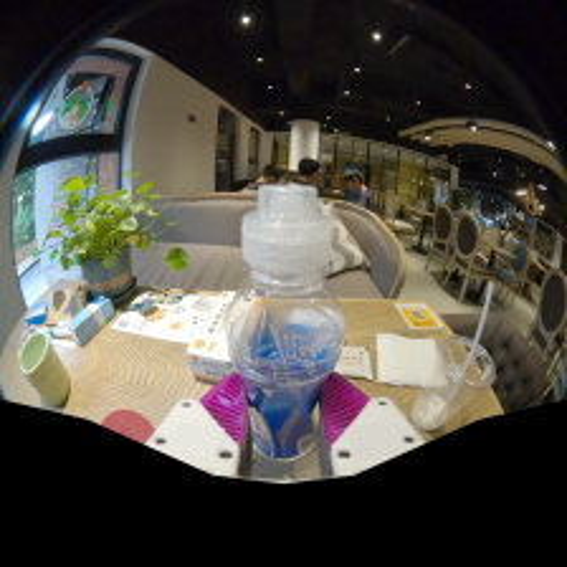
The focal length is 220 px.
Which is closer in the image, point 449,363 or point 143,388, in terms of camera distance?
point 449,363

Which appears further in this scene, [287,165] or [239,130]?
[287,165]

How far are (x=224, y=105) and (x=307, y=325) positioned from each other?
4168mm

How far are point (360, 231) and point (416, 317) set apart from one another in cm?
86.7

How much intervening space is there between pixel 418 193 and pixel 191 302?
6.787m

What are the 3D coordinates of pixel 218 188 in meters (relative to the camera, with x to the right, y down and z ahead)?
(-1.176, -1.670, 3.576)

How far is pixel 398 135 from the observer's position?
4292mm

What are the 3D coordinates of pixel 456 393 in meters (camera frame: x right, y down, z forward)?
(0.192, 0.124, 0.161)

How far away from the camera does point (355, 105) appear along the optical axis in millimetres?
3317

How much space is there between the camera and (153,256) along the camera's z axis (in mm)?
1142

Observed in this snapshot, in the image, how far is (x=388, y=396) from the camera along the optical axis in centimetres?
25.6

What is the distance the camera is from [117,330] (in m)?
0.322

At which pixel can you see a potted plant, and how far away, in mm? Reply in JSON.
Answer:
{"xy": [102, 234], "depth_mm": 308}

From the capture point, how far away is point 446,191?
445.9cm

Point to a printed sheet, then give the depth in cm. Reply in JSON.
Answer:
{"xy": [178, 317], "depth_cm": 38.4}

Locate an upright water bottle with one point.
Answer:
(289, 317)

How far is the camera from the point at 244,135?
12.941 feet

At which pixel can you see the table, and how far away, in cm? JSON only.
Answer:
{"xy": [153, 380], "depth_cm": 24.7}

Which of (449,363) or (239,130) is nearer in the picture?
(449,363)

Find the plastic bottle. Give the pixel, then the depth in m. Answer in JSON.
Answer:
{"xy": [287, 342], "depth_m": 0.086}

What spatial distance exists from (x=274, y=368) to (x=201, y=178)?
3230mm

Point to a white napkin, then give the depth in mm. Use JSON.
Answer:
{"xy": [406, 360], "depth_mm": 316}

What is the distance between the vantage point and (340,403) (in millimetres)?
95
